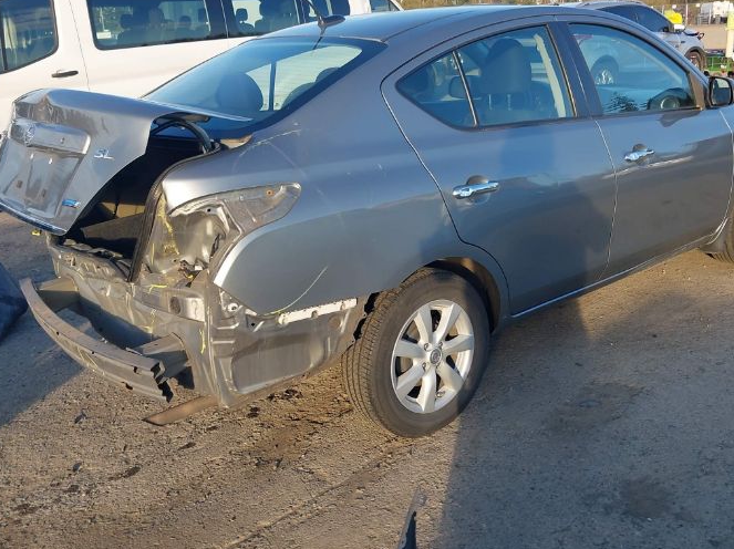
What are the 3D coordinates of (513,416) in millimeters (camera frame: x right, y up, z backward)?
(685, -665, -3718)

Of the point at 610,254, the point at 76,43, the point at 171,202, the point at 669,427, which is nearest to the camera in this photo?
the point at 171,202

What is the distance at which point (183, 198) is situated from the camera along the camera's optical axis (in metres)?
2.77

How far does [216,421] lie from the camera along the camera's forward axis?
12.7 feet

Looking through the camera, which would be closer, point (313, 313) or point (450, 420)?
point (313, 313)

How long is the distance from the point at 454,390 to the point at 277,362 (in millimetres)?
969

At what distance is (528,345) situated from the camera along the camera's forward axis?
4450 millimetres

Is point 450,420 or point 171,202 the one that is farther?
point 450,420

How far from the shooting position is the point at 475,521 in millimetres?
2995

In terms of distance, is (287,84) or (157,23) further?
(157,23)

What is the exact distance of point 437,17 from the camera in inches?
149

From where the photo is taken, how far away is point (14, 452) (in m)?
3.71

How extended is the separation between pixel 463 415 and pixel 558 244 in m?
0.96

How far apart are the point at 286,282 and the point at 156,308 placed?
0.56 meters

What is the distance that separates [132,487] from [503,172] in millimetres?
2099

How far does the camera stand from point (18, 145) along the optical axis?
136 inches

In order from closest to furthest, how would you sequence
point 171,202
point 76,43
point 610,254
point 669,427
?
point 171,202, point 669,427, point 610,254, point 76,43

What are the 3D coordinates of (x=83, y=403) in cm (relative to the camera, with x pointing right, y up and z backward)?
(-145, -66, -411)

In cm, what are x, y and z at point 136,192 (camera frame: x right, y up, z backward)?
(-106, 38, -368)

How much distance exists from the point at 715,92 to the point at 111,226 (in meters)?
3.57

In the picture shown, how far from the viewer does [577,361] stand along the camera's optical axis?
13.9ft

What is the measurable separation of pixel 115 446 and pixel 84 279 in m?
0.81

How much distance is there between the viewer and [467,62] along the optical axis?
363cm
